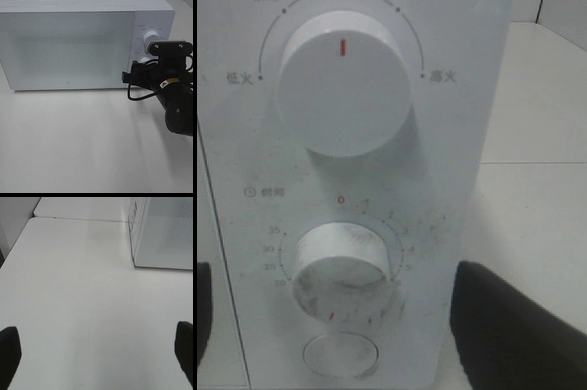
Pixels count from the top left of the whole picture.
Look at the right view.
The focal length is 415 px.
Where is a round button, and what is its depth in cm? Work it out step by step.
Location: (341, 354)
Edge pixels: (303, 355), (377, 355)
Apparent size = 377 - 303 = 74 px
Actual size ≈ 3.6 cm
Distance = focal length × actual size / apparent size = 415 × 3.6 / 74 = 20.2 cm
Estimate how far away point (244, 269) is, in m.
0.172
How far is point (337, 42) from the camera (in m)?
0.106
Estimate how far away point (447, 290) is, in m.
0.178
